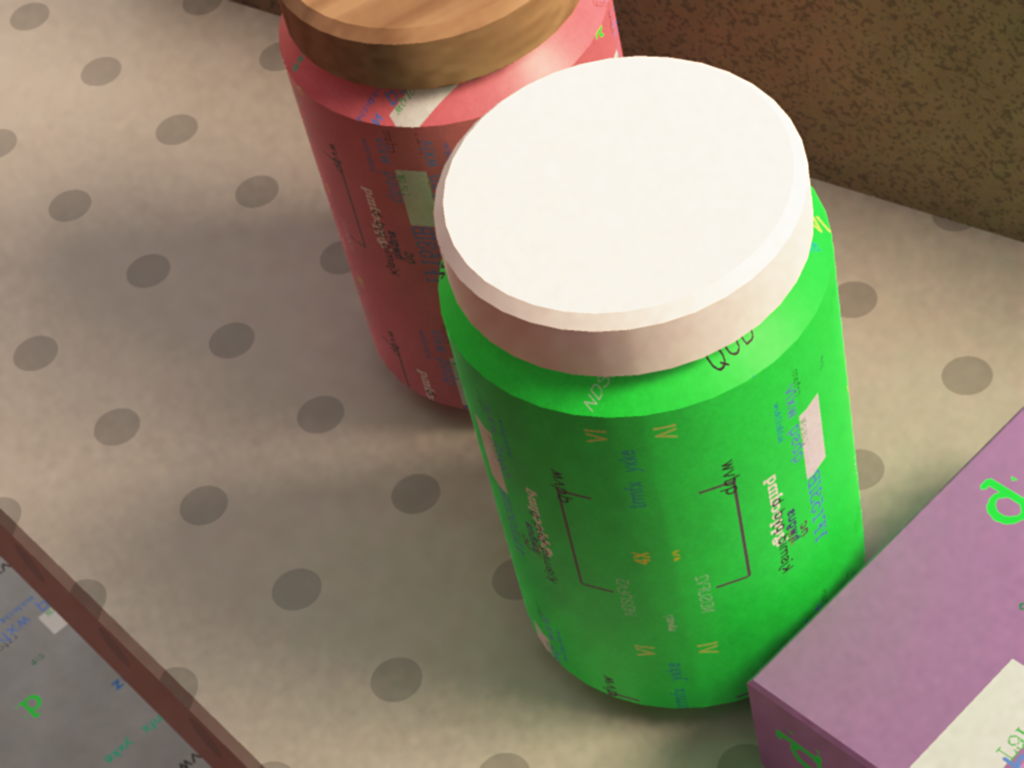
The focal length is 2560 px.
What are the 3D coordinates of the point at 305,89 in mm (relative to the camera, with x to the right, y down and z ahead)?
(-38, -55, 475)

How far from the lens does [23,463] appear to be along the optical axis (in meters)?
0.547

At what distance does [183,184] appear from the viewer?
1.948 feet

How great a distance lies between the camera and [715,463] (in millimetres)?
419

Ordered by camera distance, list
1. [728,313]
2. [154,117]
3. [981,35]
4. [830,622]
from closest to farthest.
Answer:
[728,313]
[830,622]
[981,35]
[154,117]

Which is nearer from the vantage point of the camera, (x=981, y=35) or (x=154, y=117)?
(x=981, y=35)

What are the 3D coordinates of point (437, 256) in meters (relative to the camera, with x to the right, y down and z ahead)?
(-0.014, -0.024, 0.491)

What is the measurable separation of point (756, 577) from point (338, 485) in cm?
11.4

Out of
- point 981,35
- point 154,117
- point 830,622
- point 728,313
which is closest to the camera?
point 728,313

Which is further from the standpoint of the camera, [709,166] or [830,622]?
[830,622]

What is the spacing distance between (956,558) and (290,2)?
0.156 m

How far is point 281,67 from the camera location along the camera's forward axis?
24.17 inches

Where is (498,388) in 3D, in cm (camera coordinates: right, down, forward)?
(-0.2, 0.1, 41.6)

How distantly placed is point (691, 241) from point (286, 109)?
0.729 ft

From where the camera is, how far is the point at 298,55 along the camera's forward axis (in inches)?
18.79

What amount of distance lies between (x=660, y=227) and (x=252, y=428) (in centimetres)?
16.2

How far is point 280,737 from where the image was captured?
0.491 metres

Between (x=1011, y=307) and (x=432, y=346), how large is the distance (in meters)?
0.120

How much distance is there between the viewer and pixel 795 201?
1.328ft

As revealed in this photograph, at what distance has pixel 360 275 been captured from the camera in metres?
0.515

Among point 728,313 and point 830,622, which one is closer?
point 728,313

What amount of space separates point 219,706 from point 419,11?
142 mm

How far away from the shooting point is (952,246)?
54.2 cm
